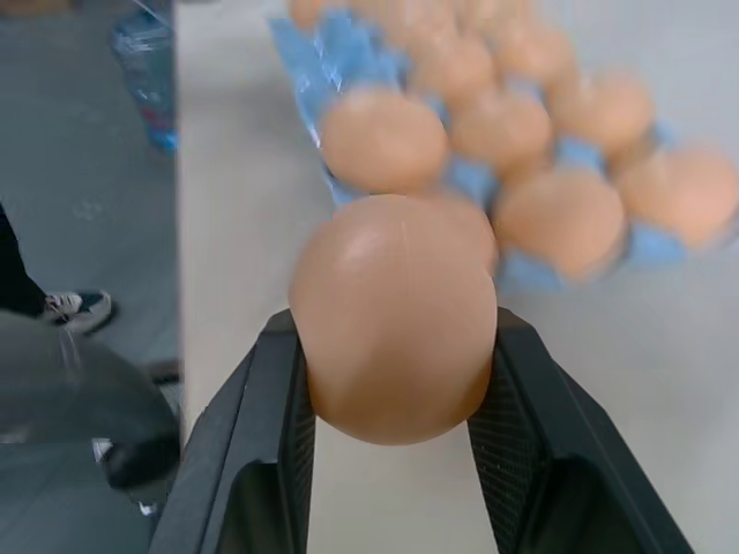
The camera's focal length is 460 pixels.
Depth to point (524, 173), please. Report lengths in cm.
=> 16.8 cm
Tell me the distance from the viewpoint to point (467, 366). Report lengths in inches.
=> 2.8 in
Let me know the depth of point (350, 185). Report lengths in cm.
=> 16.2 cm
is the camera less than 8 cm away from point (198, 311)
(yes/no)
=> no
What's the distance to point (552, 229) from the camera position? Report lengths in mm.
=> 145 mm
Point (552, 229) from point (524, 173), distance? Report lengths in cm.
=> 3.2 cm
